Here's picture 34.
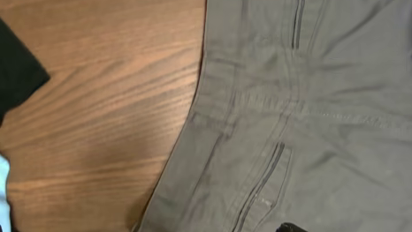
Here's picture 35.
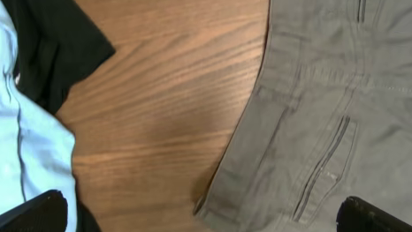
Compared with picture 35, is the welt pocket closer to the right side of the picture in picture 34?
No.
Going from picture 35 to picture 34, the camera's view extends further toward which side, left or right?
Right.
